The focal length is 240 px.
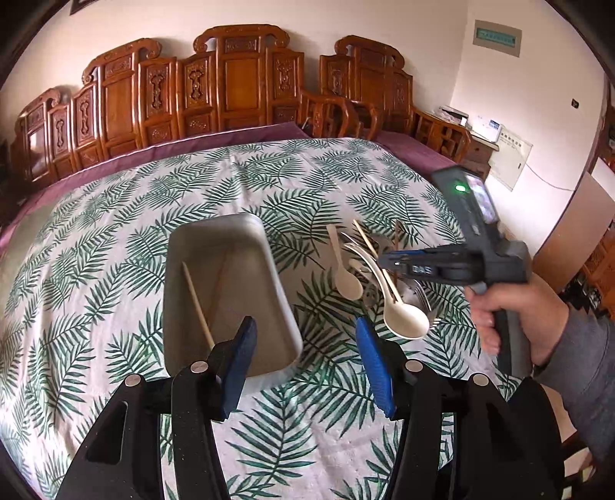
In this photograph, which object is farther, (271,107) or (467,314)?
(271,107)

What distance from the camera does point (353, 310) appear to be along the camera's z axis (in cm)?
27.8

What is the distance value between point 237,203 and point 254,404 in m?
0.331

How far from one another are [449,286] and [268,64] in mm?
1329

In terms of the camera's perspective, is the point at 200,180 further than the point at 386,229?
Yes

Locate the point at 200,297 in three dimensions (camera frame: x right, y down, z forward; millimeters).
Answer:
(-131, 43, 265)

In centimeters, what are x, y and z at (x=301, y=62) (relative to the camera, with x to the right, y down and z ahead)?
(-3.4, -111.4, 97.1)

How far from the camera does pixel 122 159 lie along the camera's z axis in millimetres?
828

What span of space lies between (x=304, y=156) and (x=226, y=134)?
0.681 m

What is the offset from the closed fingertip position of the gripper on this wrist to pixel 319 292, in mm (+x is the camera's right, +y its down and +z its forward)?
(16, 3, 162)

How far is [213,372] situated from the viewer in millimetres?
76

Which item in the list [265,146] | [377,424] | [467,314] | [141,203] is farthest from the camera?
[265,146]

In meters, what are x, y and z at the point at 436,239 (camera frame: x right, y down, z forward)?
(0.241, -0.042, 0.394)

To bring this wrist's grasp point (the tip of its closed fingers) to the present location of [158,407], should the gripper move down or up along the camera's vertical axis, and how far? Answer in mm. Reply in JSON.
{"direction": "down", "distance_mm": 17}

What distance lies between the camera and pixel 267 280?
0.969 ft

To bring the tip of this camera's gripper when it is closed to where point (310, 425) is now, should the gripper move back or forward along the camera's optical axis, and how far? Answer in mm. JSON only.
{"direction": "forward", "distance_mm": 52}

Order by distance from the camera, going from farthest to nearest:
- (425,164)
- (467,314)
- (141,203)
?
(425,164), (141,203), (467,314)

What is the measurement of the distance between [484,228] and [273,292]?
0.235 m

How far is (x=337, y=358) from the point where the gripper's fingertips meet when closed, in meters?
0.128

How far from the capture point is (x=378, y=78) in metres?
1.130

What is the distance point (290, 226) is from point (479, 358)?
0.347 metres

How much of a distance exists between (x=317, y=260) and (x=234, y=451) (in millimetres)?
259

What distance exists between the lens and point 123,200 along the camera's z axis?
1.317 ft

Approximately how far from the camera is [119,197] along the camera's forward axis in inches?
16.07

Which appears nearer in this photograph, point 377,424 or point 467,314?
point 377,424

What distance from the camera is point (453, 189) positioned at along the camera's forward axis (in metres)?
0.163

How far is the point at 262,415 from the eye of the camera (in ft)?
0.608
